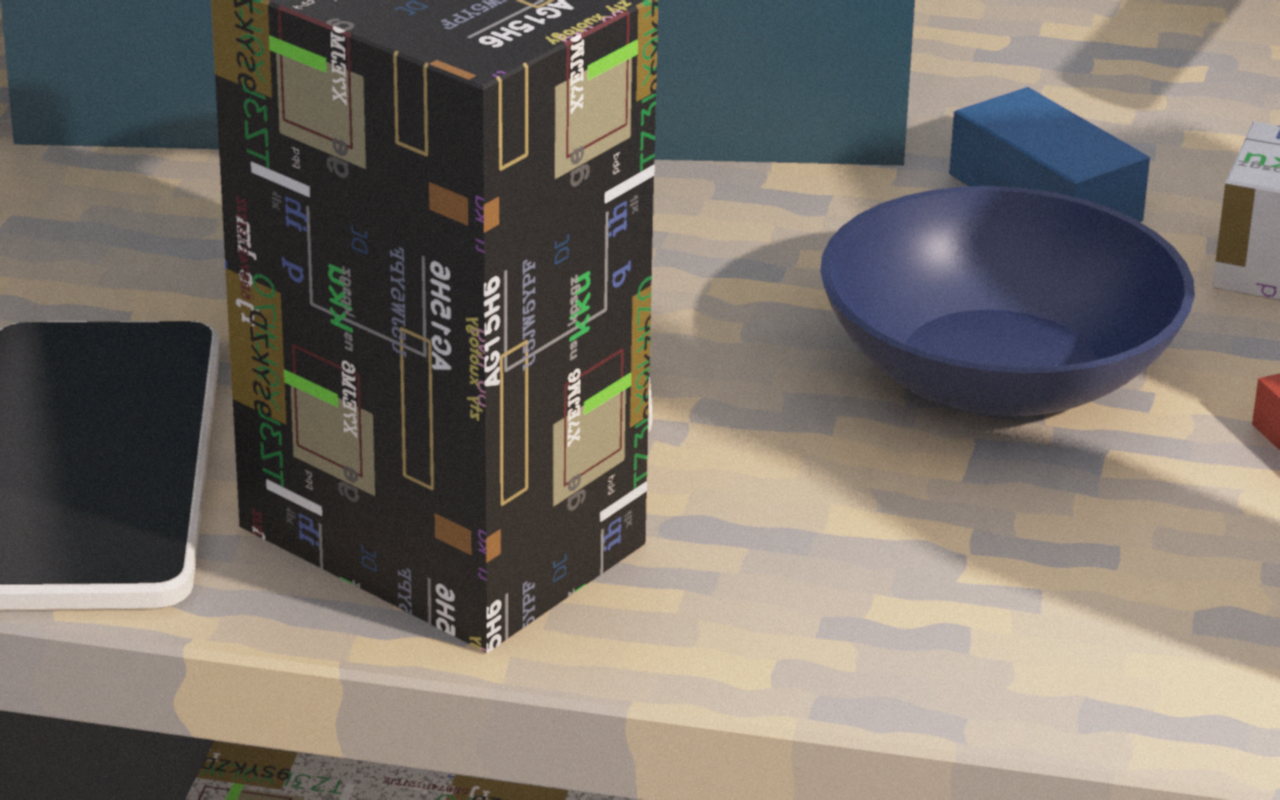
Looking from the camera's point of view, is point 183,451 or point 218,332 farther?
point 218,332

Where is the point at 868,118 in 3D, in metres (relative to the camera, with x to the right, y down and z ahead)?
(0.076, -0.094, 1.132)

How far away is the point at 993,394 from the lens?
97.5cm

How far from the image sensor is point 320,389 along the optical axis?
901mm

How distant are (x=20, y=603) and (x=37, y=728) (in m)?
0.680

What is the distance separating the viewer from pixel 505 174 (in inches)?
32.77

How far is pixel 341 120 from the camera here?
2.791 feet

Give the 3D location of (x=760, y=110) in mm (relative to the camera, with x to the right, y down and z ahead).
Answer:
(40, -97, 1131)

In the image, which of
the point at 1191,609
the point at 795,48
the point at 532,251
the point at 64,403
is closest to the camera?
the point at 532,251

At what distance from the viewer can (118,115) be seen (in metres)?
1.136

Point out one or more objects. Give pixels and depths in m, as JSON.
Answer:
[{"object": "block", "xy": [1046, 152], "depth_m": 1.098}]

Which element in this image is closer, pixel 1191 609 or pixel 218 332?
pixel 1191 609

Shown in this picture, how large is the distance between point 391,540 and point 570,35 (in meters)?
0.154

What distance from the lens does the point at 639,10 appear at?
853mm

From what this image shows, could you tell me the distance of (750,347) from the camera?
103.9 centimetres

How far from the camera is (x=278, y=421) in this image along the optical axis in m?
0.919

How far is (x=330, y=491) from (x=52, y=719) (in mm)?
717

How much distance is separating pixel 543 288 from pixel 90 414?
18.5cm
